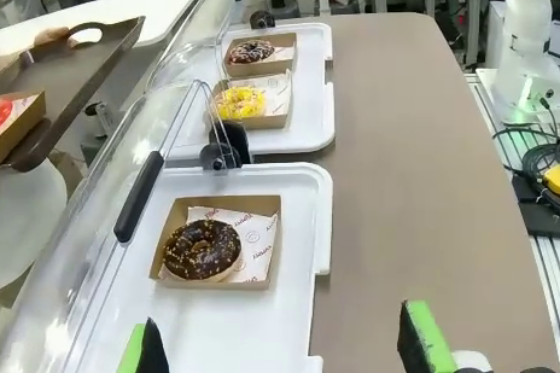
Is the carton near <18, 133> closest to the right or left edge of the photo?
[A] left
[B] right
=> A
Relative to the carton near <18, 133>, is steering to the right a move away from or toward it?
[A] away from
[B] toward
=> A
